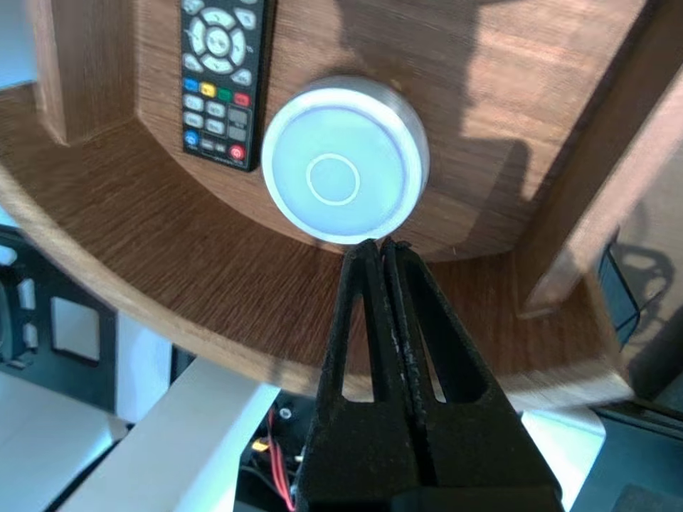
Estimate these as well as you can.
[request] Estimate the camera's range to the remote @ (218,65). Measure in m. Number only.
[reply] 0.256
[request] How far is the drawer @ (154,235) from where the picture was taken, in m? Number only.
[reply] 0.265
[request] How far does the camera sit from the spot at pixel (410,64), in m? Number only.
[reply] 0.245
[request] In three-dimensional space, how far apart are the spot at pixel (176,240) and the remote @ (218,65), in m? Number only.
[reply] 0.105
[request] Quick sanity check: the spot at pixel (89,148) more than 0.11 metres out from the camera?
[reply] yes
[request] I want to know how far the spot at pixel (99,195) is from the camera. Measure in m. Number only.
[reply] 0.255
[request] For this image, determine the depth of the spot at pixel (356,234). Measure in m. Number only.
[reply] 0.235
